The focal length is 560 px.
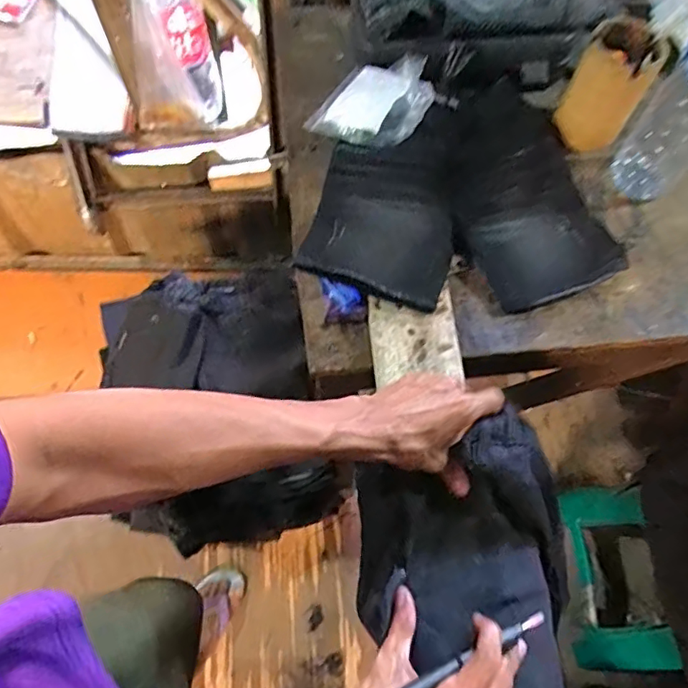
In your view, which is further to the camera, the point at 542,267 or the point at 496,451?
the point at 542,267

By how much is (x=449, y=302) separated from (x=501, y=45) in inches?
15.20

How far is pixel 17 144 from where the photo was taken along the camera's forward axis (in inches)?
51.44

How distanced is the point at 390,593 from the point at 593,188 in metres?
0.602

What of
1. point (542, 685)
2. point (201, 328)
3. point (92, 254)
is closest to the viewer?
point (542, 685)

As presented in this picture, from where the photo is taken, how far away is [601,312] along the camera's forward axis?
26.96 inches

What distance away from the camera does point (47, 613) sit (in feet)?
1.479

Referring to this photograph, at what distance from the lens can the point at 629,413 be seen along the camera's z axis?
1521 mm

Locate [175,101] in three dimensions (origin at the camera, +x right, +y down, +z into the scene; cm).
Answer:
(-34.1, -49.0, 112.1)

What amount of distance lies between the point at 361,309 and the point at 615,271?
328 millimetres

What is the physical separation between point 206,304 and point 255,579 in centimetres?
71.4

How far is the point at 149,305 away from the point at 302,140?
16.19 inches

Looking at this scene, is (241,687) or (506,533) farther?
(241,687)

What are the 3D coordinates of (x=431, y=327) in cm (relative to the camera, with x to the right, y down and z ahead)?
(10.1, -1.9, 63.8)

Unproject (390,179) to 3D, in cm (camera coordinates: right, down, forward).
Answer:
(6.0, -21.3, 71.7)

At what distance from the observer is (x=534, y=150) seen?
770mm

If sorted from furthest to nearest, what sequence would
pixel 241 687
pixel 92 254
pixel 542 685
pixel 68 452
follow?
pixel 92 254 > pixel 241 687 > pixel 542 685 > pixel 68 452

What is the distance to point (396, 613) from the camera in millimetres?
481

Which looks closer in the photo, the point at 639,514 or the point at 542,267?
the point at 542,267

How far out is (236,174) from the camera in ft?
4.342

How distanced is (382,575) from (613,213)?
1.876 ft

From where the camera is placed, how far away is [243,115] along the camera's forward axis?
1.257 m

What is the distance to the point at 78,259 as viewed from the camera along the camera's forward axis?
5.266 ft
